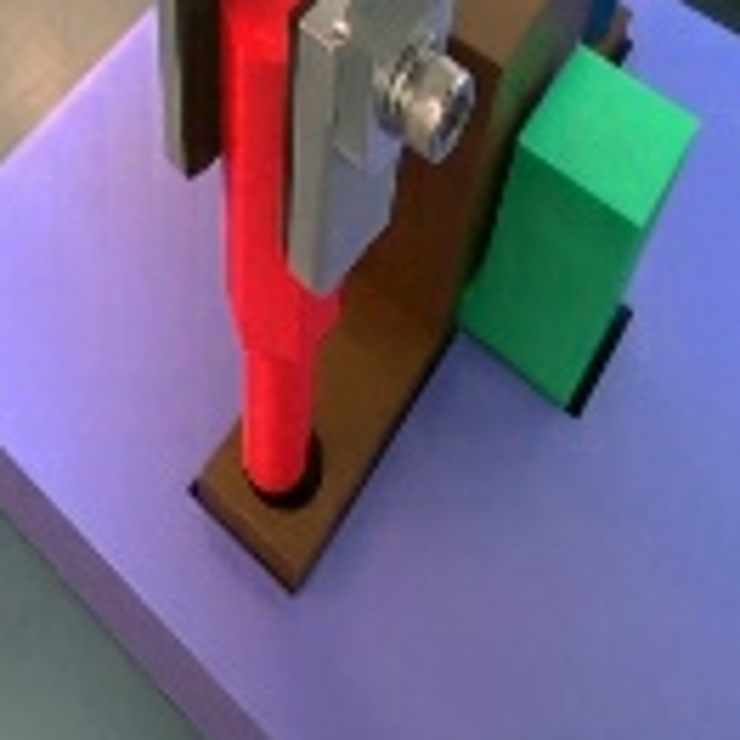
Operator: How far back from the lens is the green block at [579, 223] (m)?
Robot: 0.203 meters
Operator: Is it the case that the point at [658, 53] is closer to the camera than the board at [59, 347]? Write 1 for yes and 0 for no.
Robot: 0
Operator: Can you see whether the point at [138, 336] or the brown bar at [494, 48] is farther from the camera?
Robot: the point at [138, 336]
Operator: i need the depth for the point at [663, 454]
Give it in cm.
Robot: 23.7 centimeters
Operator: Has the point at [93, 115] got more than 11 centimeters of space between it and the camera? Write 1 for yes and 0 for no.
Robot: 1
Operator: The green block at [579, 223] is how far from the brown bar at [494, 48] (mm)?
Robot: 41 millimeters
